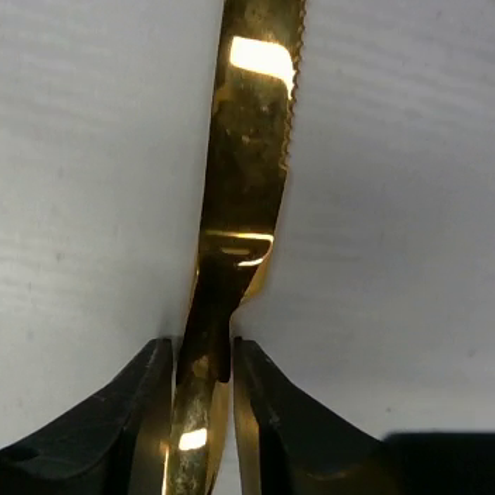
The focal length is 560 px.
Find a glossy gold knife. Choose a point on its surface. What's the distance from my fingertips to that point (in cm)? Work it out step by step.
Where the fingertips would meet: pixel (200, 351), depth ≈ 14.9 cm
Glossy gold knife: pixel (251, 149), depth ≈ 12.7 cm
Ahead = object depth − fingertip depth = 12.7 − 14.9 = -2.2 cm
Right of the fingertips ≈ 1.2 cm
Down from the fingertips ≈ -4.9 cm
Straight-line distance = √(ahead² + right² + down²) = √((-2.2)² + 1.2² + (-4.9)²) = 5.5 cm
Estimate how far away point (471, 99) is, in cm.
12.6
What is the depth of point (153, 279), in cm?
14.0
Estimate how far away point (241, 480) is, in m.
0.168
